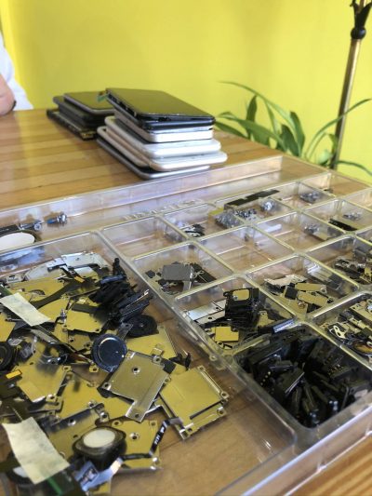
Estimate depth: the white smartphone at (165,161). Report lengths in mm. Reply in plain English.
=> 582 mm or so.
